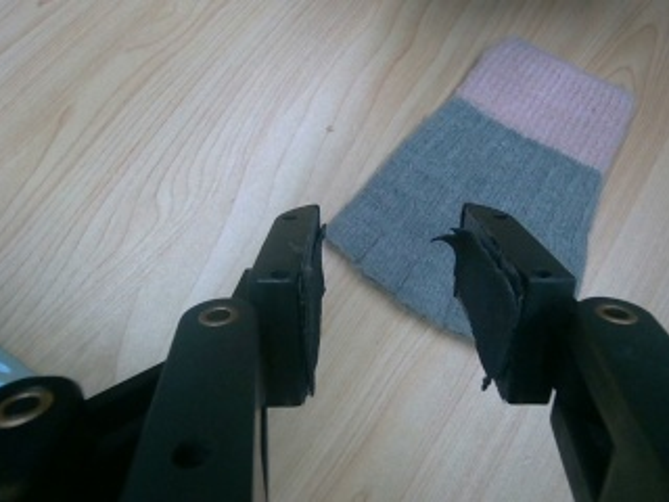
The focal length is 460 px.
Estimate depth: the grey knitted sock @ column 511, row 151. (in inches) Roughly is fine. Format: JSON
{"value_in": 9}
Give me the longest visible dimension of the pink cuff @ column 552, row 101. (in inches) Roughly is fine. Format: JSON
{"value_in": 3}
